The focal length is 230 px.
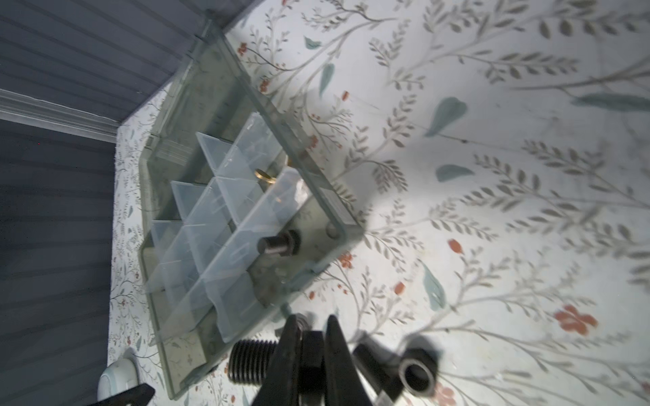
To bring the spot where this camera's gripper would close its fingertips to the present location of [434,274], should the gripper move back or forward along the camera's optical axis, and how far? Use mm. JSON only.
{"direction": "forward", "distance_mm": 69}

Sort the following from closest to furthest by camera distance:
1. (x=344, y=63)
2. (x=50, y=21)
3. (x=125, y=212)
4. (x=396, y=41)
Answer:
(x=396, y=41) < (x=344, y=63) < (x=50, y=21) < (x=125, y=212)

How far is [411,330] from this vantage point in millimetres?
171

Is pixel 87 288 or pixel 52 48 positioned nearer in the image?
pixel 52 48

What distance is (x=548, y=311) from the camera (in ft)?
0.427

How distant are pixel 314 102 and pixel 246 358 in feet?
0.692

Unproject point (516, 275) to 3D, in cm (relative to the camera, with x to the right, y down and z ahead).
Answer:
(12.4, 4.4, 13.9)

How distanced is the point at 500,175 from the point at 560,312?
78mm

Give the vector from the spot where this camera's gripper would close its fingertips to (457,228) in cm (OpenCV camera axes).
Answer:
(9.8, -3.1, 6.3)

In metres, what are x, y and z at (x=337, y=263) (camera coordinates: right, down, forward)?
(0.020, 0.055, 0.209)

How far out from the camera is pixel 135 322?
1.491ft

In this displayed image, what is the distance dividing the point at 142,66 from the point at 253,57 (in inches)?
12.14

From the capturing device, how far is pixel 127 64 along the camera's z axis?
44.1 centimetres

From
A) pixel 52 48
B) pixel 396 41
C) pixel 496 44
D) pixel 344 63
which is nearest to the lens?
pixel 496 44

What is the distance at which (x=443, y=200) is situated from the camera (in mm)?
164

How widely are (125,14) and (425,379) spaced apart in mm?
554

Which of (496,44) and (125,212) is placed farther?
(125,212)

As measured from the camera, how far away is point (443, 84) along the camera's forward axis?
168 mm

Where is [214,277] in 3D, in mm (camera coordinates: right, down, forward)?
(-102, 75, 232)

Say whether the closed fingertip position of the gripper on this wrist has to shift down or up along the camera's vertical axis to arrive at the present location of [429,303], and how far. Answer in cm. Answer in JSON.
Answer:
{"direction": "down", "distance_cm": 2.0}

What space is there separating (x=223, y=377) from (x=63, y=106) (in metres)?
0.704

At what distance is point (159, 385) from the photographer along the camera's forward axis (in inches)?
15.11

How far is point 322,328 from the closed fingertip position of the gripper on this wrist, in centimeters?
13.3

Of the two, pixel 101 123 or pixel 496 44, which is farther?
pixel 101 123

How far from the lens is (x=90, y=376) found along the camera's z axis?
55.9cm

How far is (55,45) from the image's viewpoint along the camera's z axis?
1.268 feet

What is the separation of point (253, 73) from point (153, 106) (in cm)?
31.3
